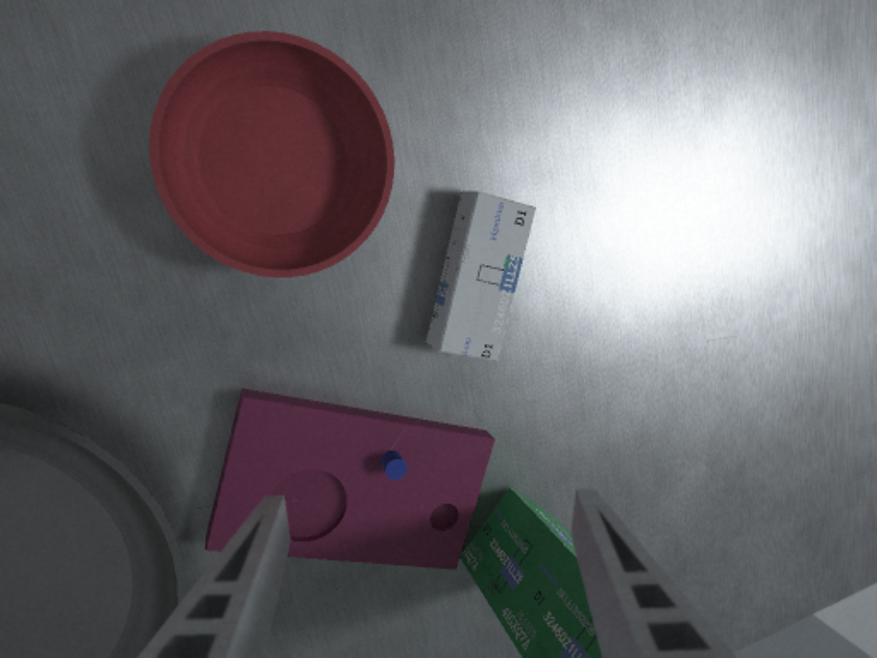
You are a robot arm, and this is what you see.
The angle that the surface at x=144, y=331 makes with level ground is 0 deg.
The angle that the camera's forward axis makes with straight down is 22 deg.
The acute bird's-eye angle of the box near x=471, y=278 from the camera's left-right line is 76 deg.
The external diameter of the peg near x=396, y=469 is 1 centimetre.
